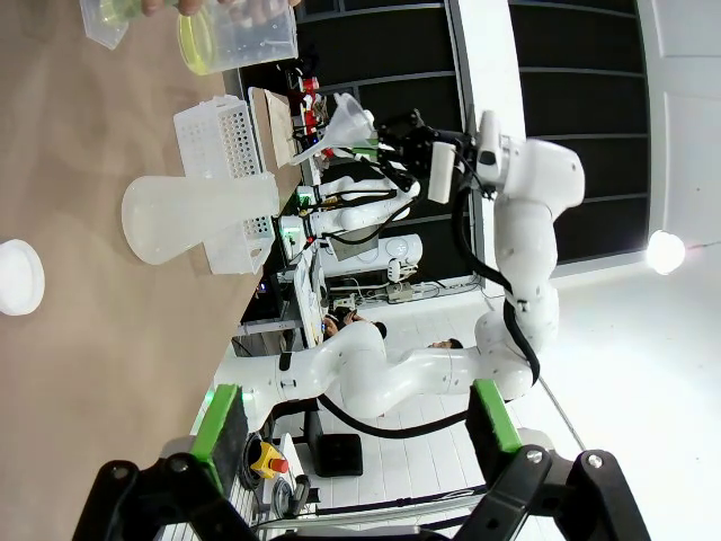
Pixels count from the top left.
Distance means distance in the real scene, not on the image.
A straight line from the spot at pixel (450, 16) to the spot at pixel (236, 175) would be 4.32 m long.
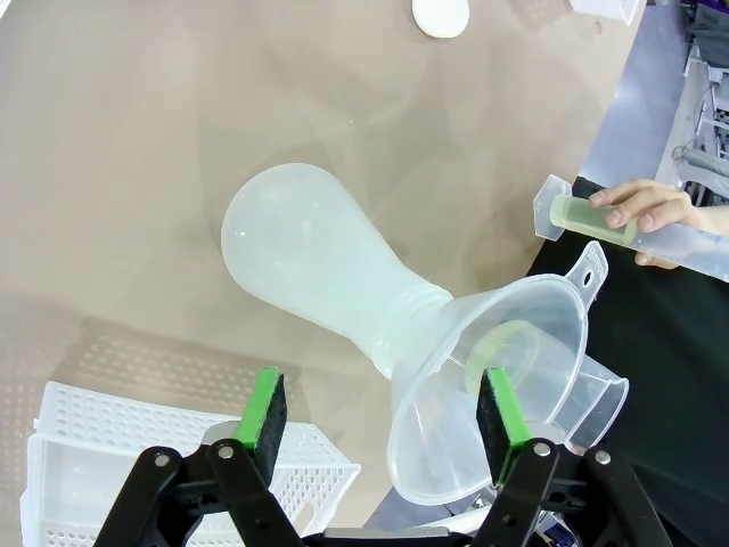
A straight line from the spot at pixel (337, 38) to the spot at pixel (354, 156) would be 0.09 m long.
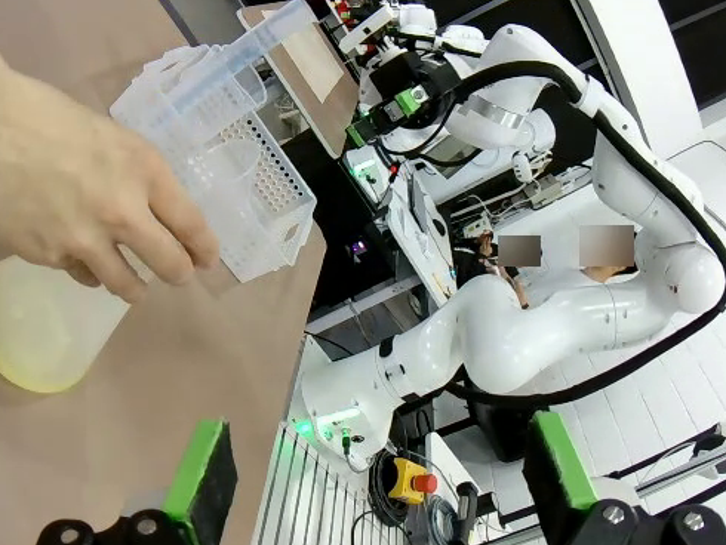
A straight line from the spot at pixel (665, 485) to the flask at pixel (37, 339) would be 0.91 m long.
